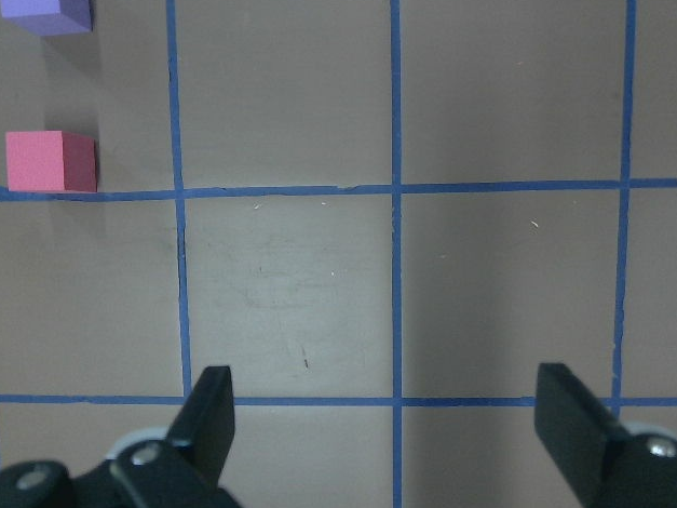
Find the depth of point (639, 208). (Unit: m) It's 0.528 m away.
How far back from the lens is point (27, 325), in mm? 592 mm or so.
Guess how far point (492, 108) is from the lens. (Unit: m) I'd say 0.529 m.
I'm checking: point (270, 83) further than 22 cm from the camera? yes
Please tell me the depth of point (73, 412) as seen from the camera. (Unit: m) 0.599 m.
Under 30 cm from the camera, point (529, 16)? no
